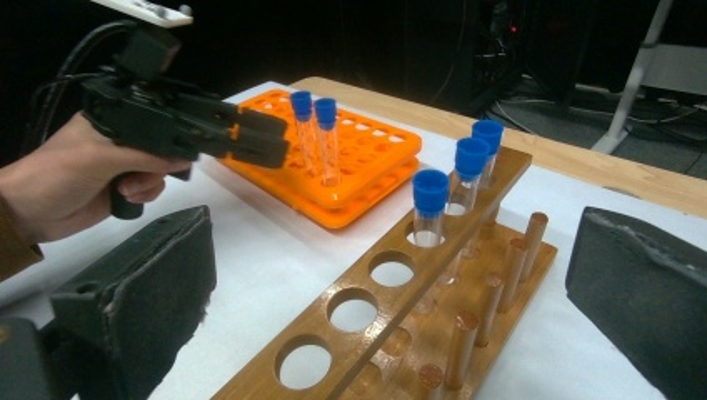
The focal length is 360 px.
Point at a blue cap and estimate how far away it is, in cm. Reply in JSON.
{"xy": [431, 179], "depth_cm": 16.6}
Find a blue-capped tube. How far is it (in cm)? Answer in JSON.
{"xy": [300, 97], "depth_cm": 27.6}
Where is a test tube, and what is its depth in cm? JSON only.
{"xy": [325, 104], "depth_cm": 26.1}
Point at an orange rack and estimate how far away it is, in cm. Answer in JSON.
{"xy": [379, 147], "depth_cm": 34.6}
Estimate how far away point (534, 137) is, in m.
0.457
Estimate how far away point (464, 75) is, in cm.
159.2
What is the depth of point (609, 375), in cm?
20.7
